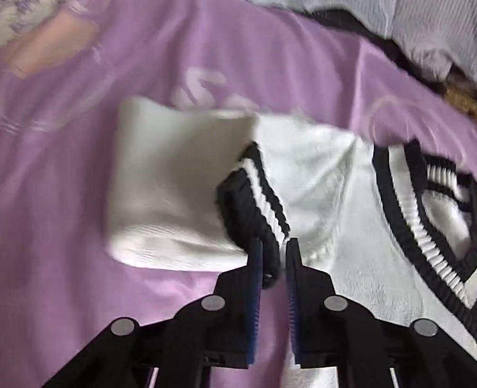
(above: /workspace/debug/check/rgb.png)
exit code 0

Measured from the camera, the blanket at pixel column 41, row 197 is 16.9 centimetres away.
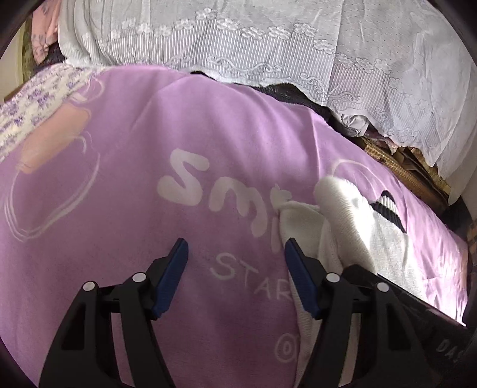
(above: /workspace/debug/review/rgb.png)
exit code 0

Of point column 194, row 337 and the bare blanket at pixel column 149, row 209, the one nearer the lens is point column 194, row 337.
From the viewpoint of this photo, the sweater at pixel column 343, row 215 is 11.7 centimetres away.
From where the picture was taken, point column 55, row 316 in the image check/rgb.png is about 13.1 centimetres away.
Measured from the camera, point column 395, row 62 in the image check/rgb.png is 48.4 centimetres away.
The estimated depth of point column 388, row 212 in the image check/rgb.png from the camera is 24.1 centimetres.
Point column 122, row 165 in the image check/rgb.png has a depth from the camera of 19.0 centimetres.
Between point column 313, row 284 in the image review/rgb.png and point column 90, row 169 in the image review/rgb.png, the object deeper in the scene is point column 90, row 169 in the image review/rgb.png.
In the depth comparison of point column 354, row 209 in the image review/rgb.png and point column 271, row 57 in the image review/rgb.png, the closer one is point column 354, row 209 in the image review/rgb.png.
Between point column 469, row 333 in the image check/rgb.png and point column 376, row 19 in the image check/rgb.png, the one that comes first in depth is point column 469, row 333 in the image check/rgb.png.
